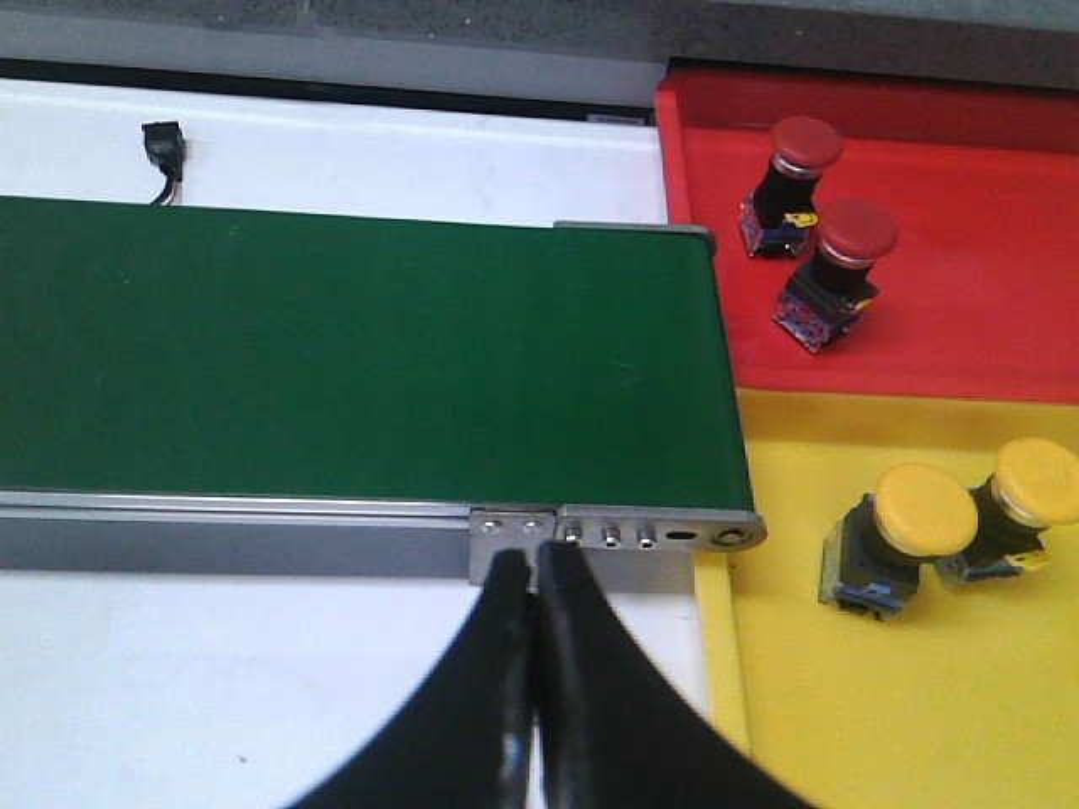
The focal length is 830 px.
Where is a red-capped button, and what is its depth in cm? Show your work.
Position in the image: (806, 142)
Endpoints: (774, 143), (842, 143)
Span in pixels = 842 - 774 = 68 px
True span: about 3.5 cm
Distance from the camera = focal length * true span / span in pixels = 830 * 3.5 / 68 = 42.7 cm
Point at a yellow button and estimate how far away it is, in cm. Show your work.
Position in the image: (928, 518)
Endpoints: (875, 510), (975, 510)
Span in pixels = 975 - 875 = 100 px
True span: about 3.6 cm
Distance from the camera = focal length * true span / span in pixels = 830 * 3.6 / 100 = 29.9 cm
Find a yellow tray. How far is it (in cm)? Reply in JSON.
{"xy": [946, 703], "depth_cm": 34.6}
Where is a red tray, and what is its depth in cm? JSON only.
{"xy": [971, 167], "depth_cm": 55.8}
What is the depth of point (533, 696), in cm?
8.8
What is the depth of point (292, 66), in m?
0.542
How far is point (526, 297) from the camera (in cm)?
37.4
